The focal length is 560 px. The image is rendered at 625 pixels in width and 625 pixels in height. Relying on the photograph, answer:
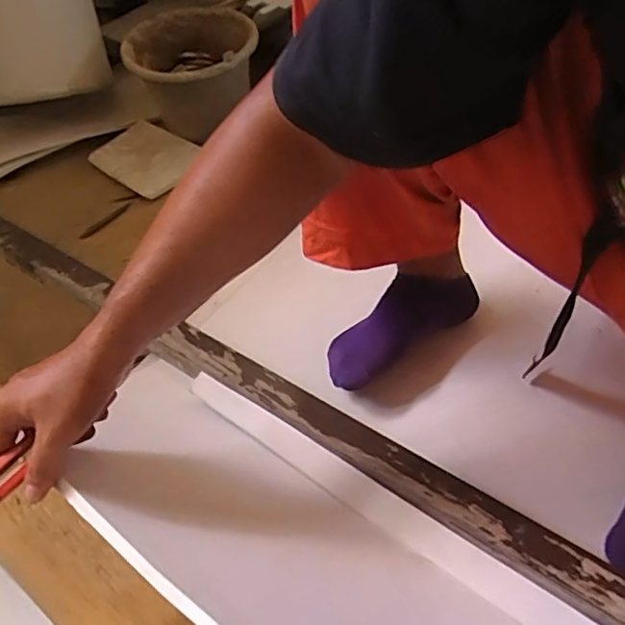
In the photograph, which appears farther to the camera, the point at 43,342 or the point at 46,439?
the point at 43,342

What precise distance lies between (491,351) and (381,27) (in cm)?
49.7

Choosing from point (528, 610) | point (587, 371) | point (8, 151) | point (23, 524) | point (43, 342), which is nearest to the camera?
point (528, 610)

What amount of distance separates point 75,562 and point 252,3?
107.3 cm

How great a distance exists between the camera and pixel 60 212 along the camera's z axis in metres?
1.055

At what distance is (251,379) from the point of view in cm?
67.1

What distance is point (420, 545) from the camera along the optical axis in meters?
0.534

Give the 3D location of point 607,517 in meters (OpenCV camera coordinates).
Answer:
(0.297, 0.207, 0.561)

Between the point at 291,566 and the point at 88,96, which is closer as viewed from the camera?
the point at 291,566

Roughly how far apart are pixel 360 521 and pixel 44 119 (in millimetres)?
1049

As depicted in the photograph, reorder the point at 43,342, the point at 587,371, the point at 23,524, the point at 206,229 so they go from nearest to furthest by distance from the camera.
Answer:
the point at 206,229 → the point at 23,524 → the point at 587,371 → the point at 43,342

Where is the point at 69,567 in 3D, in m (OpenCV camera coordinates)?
(-0.241, 0.254, 0.554)

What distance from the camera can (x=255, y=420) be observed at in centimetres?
63.3

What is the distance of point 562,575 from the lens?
1.641 feet

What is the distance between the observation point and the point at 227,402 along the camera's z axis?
64.4cm

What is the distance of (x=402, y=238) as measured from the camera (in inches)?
24.69

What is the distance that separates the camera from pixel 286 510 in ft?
1.783

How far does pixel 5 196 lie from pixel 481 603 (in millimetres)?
1065

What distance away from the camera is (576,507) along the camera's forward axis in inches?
22.63

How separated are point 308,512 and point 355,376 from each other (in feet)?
0.552

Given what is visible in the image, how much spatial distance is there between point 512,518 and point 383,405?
0.191 meters

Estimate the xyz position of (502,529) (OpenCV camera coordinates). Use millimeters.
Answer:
(182, 208, 533)

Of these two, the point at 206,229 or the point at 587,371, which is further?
the point at 587,371
